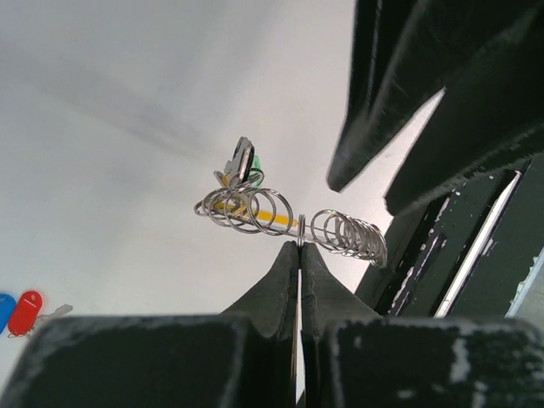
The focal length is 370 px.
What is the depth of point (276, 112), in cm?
35.3
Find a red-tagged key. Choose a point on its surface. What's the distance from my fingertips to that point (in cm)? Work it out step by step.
Where the fingertips would meet: pixel (300, 249), depth ≈ 14.9 cm
Red-tagged key: pixel (28, 308), depth ≈ 35.2 cm
Forward = object depth - fingertip depth = 35.2 - 14.9 = 20.3 cm
Right of the fingertips ≈ -26.7 cm
Down from the fingertips ≈ 8.1 cm
Total distance = √(forward² + right² + down²) = √(20.3² + (-26.7)² + 8.1²) = 34.5 cm
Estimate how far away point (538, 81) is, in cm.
9.6
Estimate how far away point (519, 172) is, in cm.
37.2
